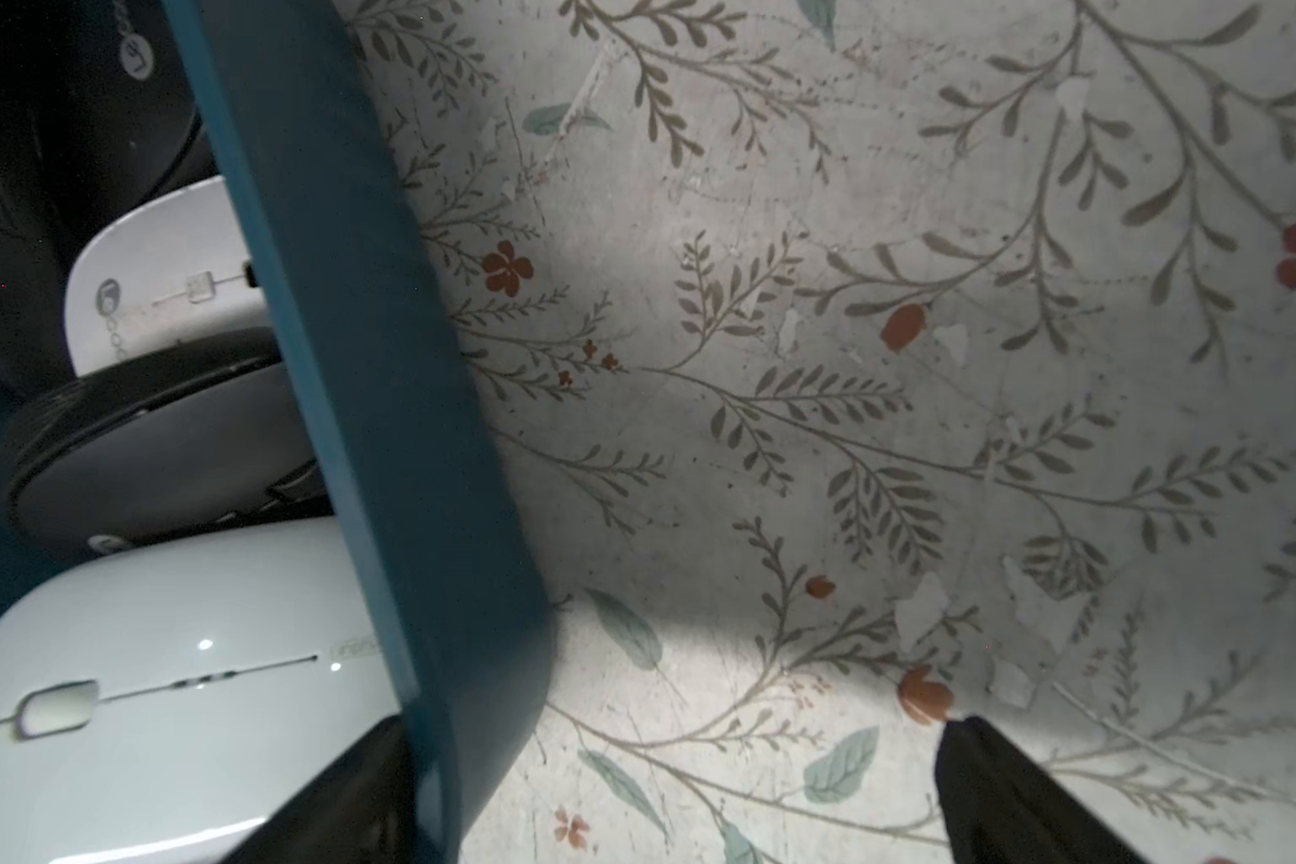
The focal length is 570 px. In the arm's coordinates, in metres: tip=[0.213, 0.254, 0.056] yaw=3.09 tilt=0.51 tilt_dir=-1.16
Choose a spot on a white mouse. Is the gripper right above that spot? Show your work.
White mouse: pixel (178, 680)
Going straight down, the gripper lands at: (739, 637)
Offset right in the picture ≈ -0.105 m
Offset up in the picture ≈ 0.002 m
Picture right, in the arm's axes = (cos(yaw), sin(yaw)) = (cos(3.09), sin(3.09)) = (-0.999, 0.052)
Picture up, in the arm's axes = (-sin(yaw), cos(yaw)) = (-0.052, -0.999)
Move = offset right * picture right + offset up * picture up = -0.105 * (-0.999, 0.052) + 0.002 * (-0.052, -0.999) = (0.105, -0.007) m
Goal = tip + move = (0.213, 0.254) + (0.105, -0.007) = (0.318, 0.247) m
Distance to move = sqrt(0.105^2 + (-0.007)^2) = 0.105 m
Lined up (within 0.02 m)? 0.105 >= 0.02, so no
